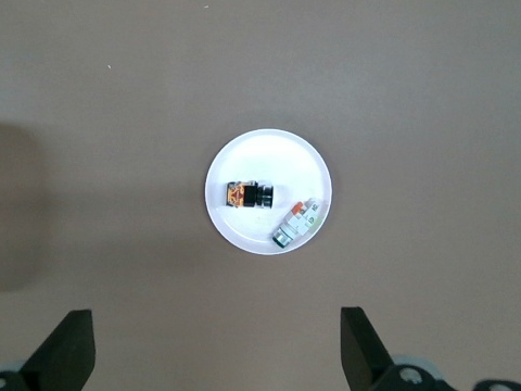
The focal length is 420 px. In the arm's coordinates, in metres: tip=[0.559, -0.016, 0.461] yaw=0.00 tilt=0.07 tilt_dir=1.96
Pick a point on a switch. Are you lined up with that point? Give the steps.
Switch: at (250, 196)
Spot straight below the gripper: (242, 188)
Error right in the picture ≈ 0.012 m
Error up in the picture ≈ -0.011 m
Picture right, in the arm's axes = (cos(yaw), sin(yaw)) = (cos(0.00), sin(0.00)) = (1.000, 0.000)
Picture up, in the arm's axes = (-sin(yaw), cos(yaw)) = (0.000, 1.000)
Move = error right × picture right + error up × picture up = 0.012 × (1.000, 0.000) + (-0.011) × (0.000, 1.000) = (0.012, -0.011) m
Goal = tip + move = (0.559, -0.016) + (0.012, -0.011) = (0.571, -0.027) m
Length of the move = √(0.012² + (-0.011)²) = 0.016 m
Lined up (within 0.02 m)? 0.016 < 0.02, so yes
